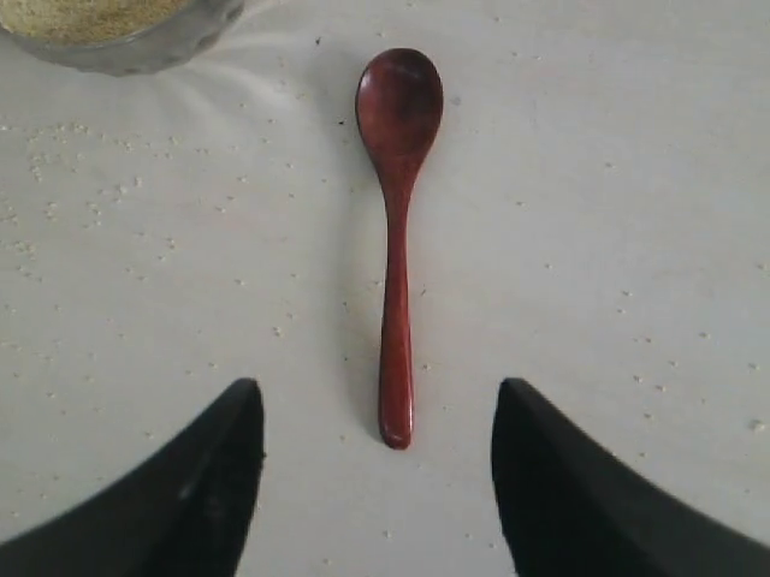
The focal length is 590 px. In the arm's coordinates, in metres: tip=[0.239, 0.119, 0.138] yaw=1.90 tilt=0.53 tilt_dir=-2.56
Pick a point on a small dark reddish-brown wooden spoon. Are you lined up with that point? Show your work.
Small dark reddish-brown wooden spoon: pixel (396, 239)
Spot straight below the gripper: (420, 385)
Gap right in the picture ≈ -0.012 m
Gap up in the picture ≈ 0.065 m
Picture right, in the arm's axes = (cos(yaw), sin(yaw)) = (cos(1.90), sin(1.90)) = (-0.323, 0.946)
Picture up, in the arm's axes = (-sin(yaw), cos(yaw)) = (-0.946, -0.323)
Move = gap right × picture right + gap up × picture up = -0.012 × (-0.323, 0.946) + 0.065 × (-0.946, -0.323) = (-0.058, -0.032) m
Goal = tip + move = (0.239, 0.119) + (-0.058, -0.032) = (0.181, 0.087) m
Length of the move = √((-0.058)² + (-0.032)²) = 0.066 m
Lined up (within 0.02 m)? 0.066 ≥ 0.02, so no
